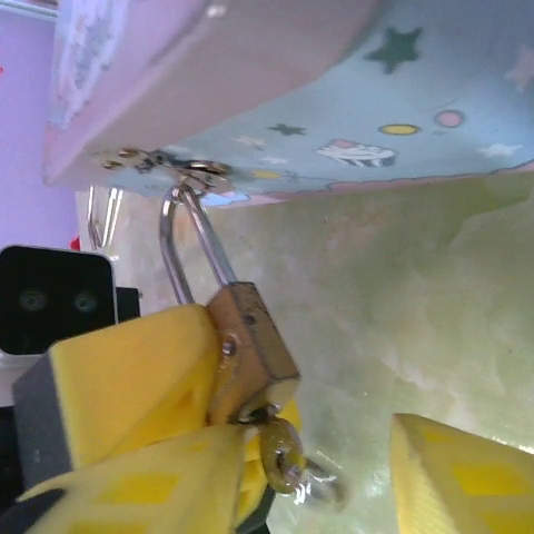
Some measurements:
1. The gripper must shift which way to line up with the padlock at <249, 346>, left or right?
Left.
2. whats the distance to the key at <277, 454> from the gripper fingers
It's 8 millimeters.
